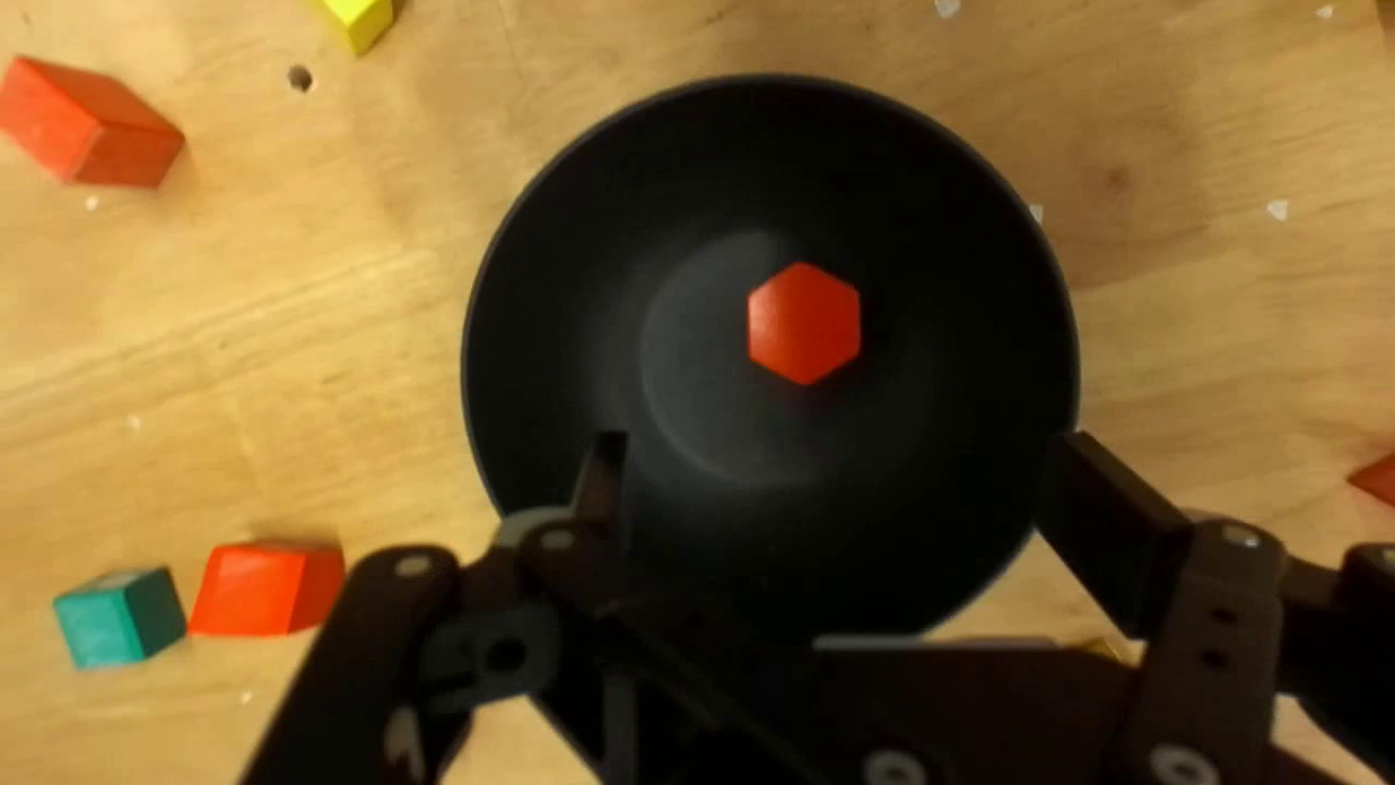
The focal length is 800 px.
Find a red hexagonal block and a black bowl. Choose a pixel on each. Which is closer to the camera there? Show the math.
Red hexagonal block: pixel (805, 323), depth ≈ 24.6 cm
Black bowl: pixel (698, 523), depth ≈ 28.6 cm
Compare the depths: 24.6 < 28.6
Closer to the camera: red hexagonal block
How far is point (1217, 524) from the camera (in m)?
0.121
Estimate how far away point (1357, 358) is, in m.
0.255
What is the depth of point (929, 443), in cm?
26.6
